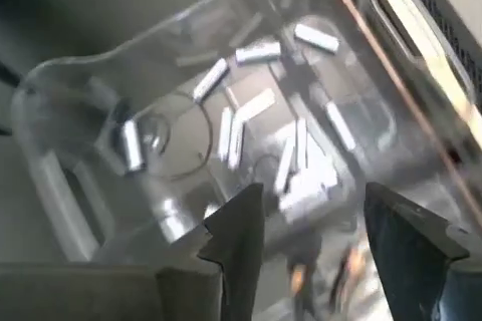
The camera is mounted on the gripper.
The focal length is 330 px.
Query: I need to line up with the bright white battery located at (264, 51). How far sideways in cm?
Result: Best guess: 2.5cm to the left.
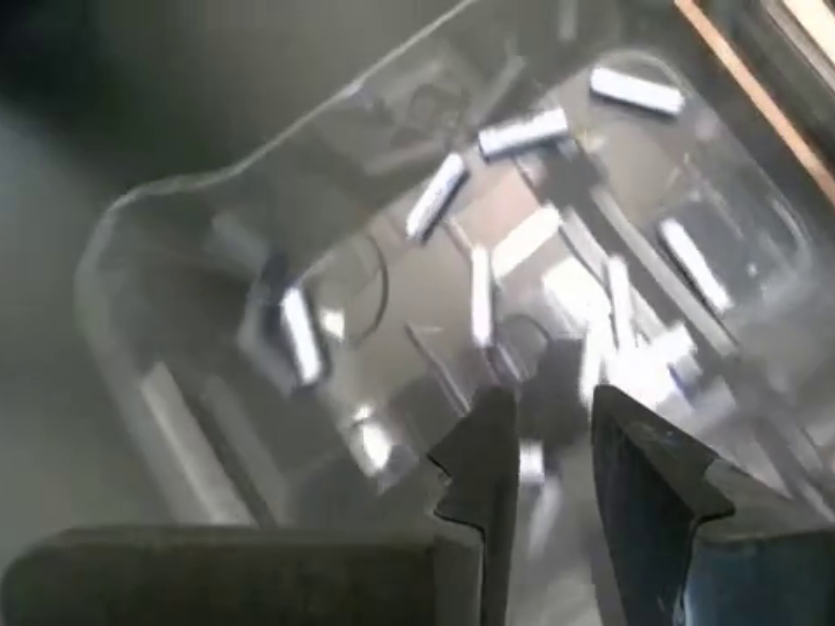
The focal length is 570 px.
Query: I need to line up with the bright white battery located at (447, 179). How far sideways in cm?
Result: Best guess: 3.1cm to the left.
